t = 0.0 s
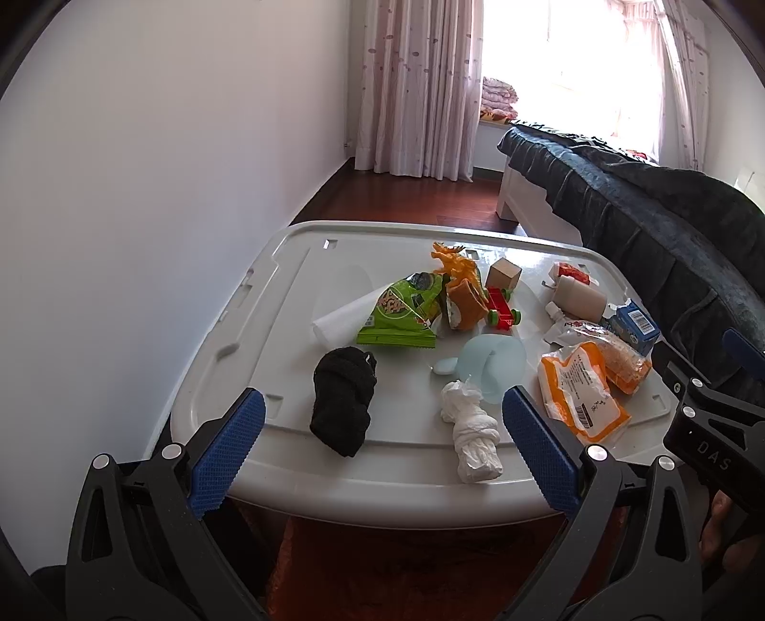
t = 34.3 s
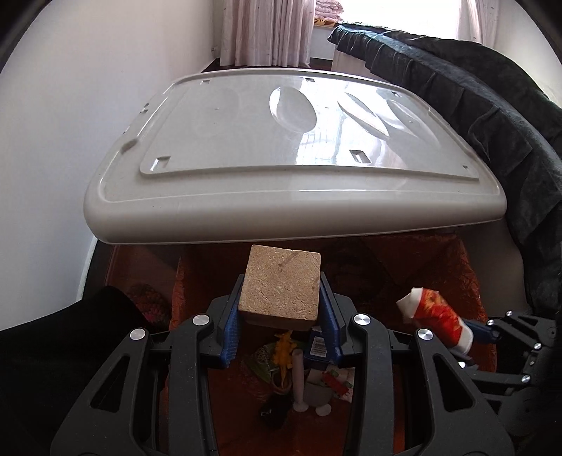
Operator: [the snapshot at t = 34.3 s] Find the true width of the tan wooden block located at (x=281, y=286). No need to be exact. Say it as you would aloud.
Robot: thirty-four millimetres
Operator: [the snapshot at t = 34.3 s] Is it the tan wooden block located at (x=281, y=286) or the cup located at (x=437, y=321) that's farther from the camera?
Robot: the cup
